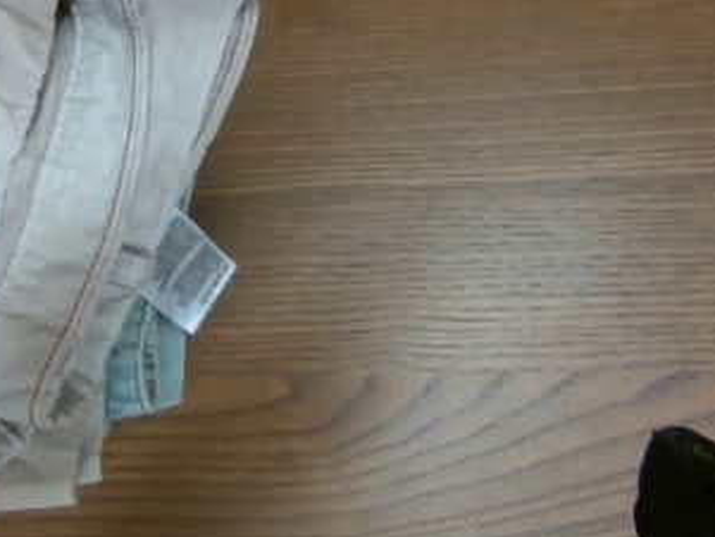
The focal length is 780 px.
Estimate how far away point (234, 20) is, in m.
0.301
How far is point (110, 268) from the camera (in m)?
0.289
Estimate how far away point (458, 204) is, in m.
0.375
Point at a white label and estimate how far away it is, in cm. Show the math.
Pixel: (191, 273)
Endpoints: (160, 308), (206, 239)
Apparent span = sqrt((206 - 160)**2 + (308 - 239)**2) = 83 px
True span ~ 3.5 cm
Depth = focal length * true span / apparent span = 780 * 3.5 / 83 = 32.9 cm
